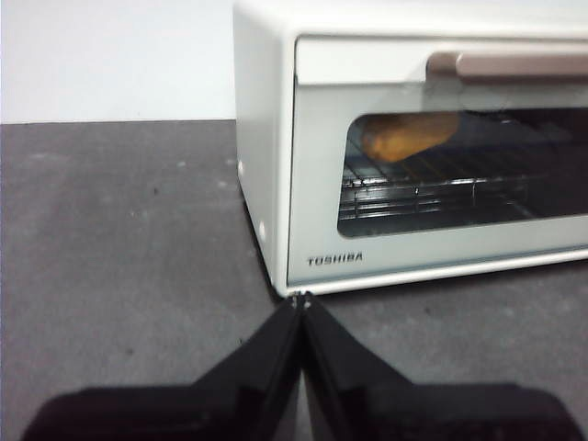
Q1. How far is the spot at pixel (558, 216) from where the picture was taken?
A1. 325mm

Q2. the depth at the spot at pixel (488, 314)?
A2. 326mm

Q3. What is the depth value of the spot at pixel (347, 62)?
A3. 216mm

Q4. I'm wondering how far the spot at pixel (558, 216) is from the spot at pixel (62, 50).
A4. 666mm

